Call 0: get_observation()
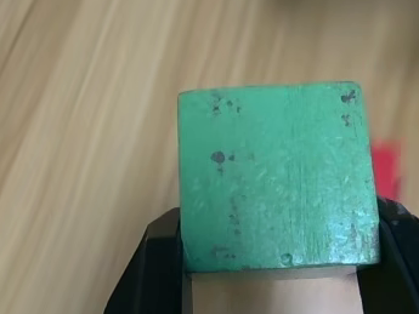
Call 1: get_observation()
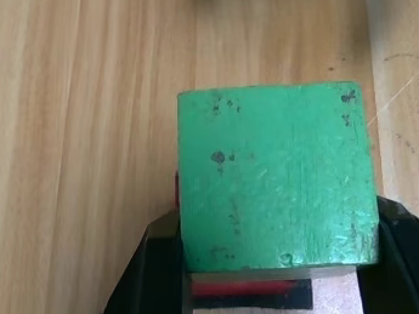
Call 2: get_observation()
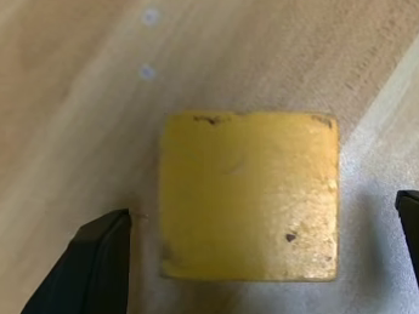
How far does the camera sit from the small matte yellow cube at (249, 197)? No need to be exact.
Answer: 118 mm.
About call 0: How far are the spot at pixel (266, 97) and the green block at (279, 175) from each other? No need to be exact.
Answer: 20 mm.
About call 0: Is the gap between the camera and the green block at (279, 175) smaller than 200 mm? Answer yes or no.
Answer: Yes.
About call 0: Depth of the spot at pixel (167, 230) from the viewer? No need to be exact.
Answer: 113 mm.
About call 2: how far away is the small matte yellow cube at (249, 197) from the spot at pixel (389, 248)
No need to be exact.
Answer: 52 mm.
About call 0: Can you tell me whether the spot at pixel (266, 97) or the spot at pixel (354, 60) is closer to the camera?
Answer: The spot at pixel (266, 97).
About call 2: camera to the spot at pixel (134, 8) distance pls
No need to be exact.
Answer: 152 mm.
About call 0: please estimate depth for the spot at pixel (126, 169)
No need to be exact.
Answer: 234 mm.
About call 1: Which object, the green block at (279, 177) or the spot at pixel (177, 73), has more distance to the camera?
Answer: The spot at pixel (177, 73).
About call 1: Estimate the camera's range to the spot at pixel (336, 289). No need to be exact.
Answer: 189 mm.
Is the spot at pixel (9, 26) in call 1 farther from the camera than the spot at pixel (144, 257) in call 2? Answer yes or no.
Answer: Yes.
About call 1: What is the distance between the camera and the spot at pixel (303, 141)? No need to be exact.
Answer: 114 mm.
